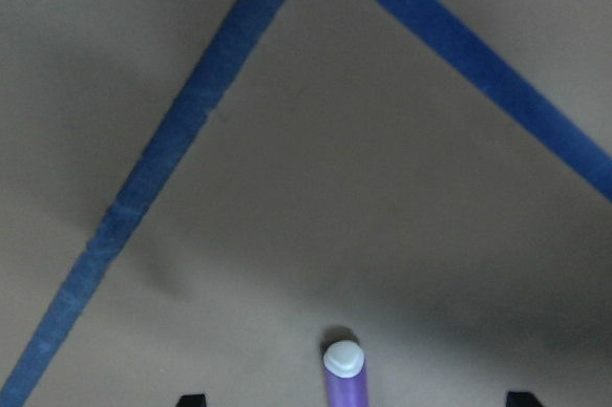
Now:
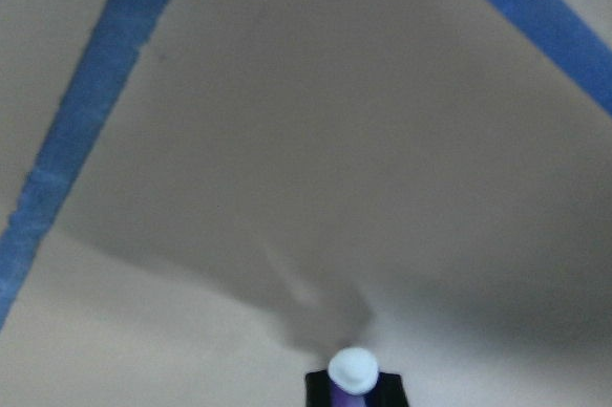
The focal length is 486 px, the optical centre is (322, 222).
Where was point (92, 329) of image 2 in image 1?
[141, 342]
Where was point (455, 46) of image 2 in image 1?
[447, 115]
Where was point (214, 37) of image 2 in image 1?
[265, 106]
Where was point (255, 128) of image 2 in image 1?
[291, 174]
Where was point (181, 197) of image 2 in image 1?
[228, 229]
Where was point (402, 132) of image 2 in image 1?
[407, 180]
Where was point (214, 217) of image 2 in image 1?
[253, 246]
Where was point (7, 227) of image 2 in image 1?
[84, 251]
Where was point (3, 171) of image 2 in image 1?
[89, 205]
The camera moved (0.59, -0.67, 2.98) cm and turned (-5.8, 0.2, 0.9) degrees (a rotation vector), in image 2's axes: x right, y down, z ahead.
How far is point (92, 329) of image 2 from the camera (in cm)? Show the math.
In image 1: (141, 342)
Lens distortion: small
Corrected for the turn = (141, 342) rotated by (5.8, -0.2, -0.9) degrees = (144, 294)
Disparity in x = 144 - 92 = 52 px
Pixels from centre = 144 - 322 = -178 px
Depth = (focal length * move right - pixels from centre * move ahead) / disparity = (486 * 0.59 - (-178) * 2.98) / 52 = (286.74 - (-530.44)) / 52 = 817.18 / 52 = 15.7 cm
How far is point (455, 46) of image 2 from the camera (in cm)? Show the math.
In image 1: (447, 115)
Lens distortion: small
Corrected for the turn = (447, 115) rotated by (5.8, -0.2, -0.9) degrees = (447, 60)
Disparity in y = 60 - 46 = 14 px
Pixels from centre = 60 - 222 = -162 px
Depth = (focal length * move down - pixels from centre * move ahead) / disparity = (486 * (-0.67) - (-162) * 2.98) / 14 = (-325.62 - (-482.76)) / 14 = 157.14 / 14 = 11.2 cm
